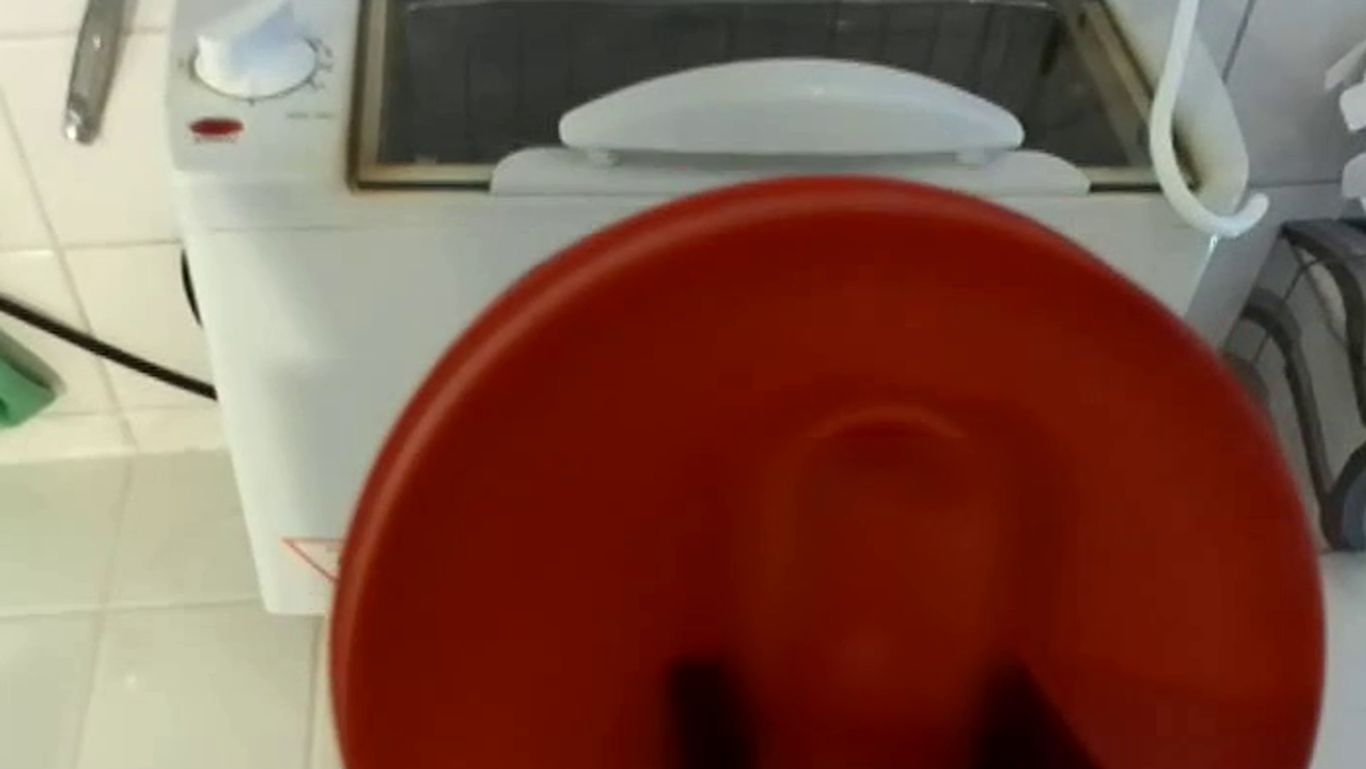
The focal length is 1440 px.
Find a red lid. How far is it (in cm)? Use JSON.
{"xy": [822, 444], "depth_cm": 15.8}
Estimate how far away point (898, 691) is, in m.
0.162
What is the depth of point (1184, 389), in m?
0.163
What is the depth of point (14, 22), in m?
0.609
